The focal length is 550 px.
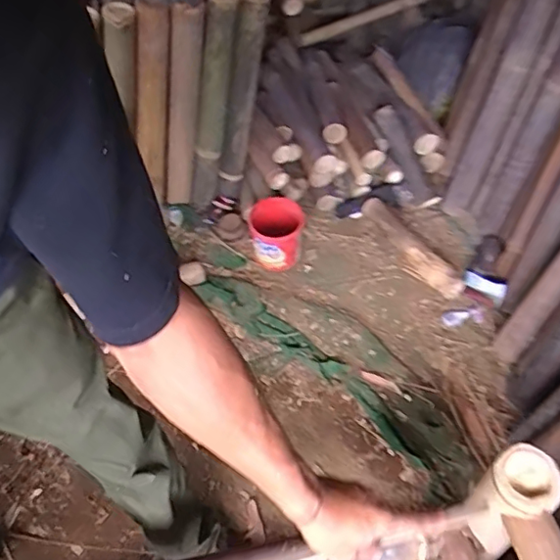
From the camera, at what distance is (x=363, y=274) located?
150.5 centimetres

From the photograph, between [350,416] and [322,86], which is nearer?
[350,416]

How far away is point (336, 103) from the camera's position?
1.728 metres

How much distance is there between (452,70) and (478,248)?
629 millimetres

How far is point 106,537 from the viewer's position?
108.7 cm

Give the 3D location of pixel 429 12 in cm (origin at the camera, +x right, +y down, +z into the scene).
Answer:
(57.3, -102.7, 212.2)

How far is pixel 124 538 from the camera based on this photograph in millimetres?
1081

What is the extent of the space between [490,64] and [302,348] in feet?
2.905

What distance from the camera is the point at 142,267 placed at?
0.339 metres

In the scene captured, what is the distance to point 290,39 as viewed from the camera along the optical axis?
199.1 cm

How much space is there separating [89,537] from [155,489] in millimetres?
403

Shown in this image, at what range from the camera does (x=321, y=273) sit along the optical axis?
4.971 ft

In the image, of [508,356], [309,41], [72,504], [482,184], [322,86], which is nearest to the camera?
[72,504]

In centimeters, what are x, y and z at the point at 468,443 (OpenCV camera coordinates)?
(40.3, 35.0, 118.3)

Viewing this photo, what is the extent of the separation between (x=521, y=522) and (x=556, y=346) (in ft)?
1.792

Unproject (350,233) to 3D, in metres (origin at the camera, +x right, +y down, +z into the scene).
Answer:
(0.205, -0.134, 1.600)

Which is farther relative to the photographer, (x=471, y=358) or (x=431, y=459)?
(x=471, y=358)

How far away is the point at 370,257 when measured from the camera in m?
1.550

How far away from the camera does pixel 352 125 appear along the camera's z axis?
1.650m

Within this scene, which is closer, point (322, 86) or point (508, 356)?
point (508, 356)

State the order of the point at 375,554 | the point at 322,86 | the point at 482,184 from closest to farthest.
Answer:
the point at 375,554 → the point at 482,184 → the point at 322,86

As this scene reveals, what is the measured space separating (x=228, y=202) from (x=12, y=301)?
43.02 inches

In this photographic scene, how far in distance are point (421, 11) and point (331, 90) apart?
670mm
